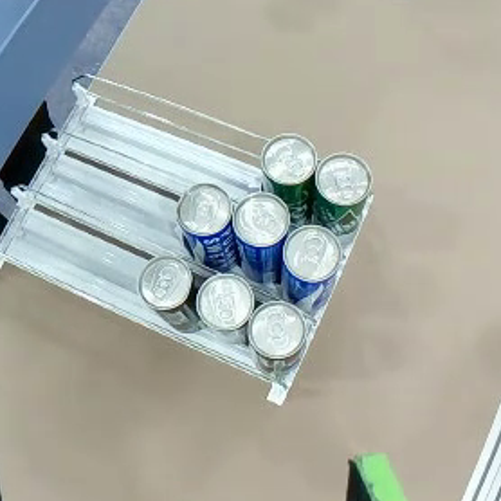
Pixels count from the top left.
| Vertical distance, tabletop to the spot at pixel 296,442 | 0.0 inches |
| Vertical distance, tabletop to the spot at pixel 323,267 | 5.6 inches |
